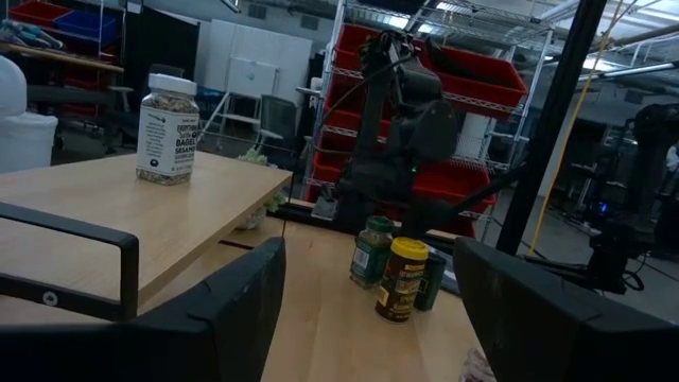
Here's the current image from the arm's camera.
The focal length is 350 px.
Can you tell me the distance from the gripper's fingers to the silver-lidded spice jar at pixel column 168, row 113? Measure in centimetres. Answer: I estimate 28.9 cm.
